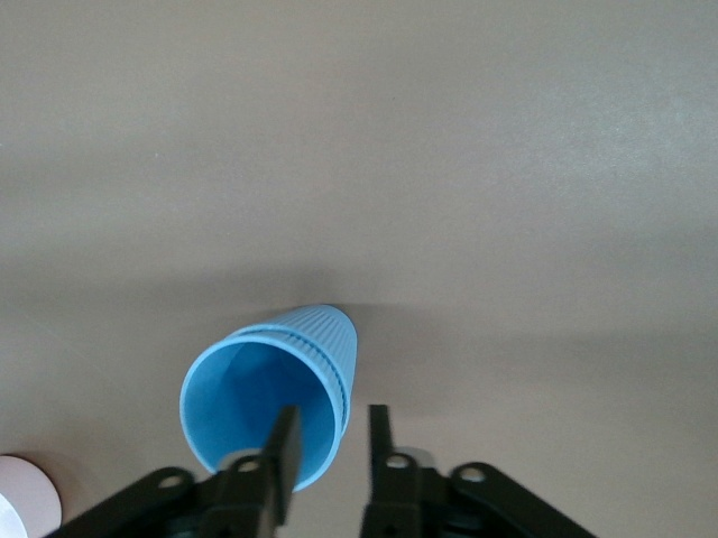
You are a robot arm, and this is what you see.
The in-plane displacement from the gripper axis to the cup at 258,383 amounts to 57mm to the left and 31mm down.
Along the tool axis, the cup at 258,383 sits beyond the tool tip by 125mm.
